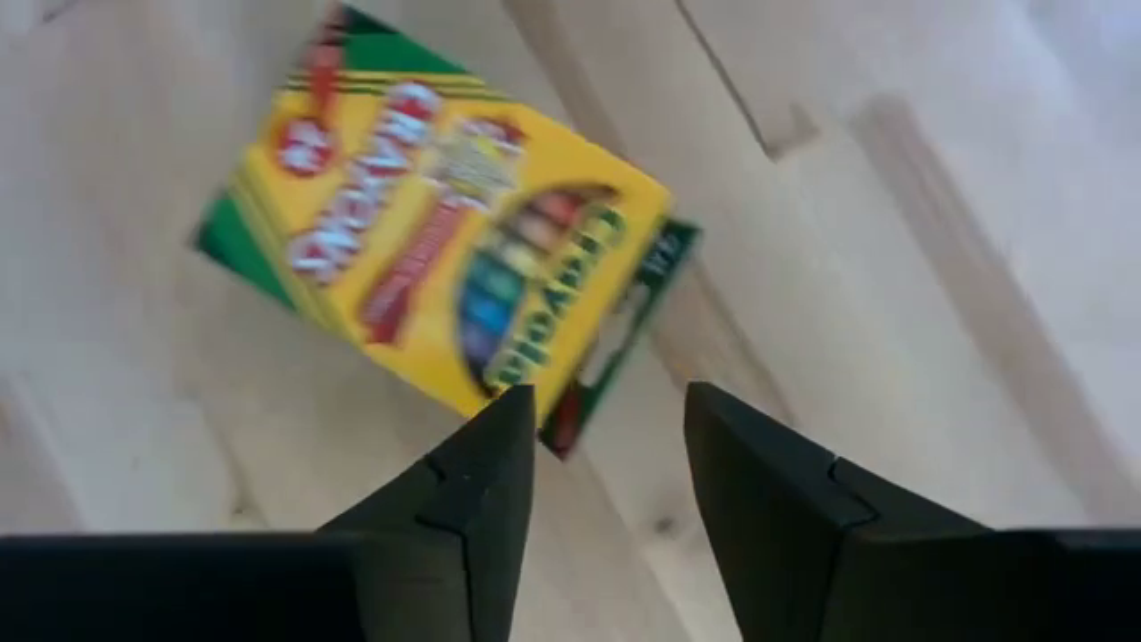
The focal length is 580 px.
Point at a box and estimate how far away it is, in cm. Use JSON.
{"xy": [421, 213], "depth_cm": 13.8}
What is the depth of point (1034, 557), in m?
0.04
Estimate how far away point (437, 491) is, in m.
0.07
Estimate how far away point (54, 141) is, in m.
0.17
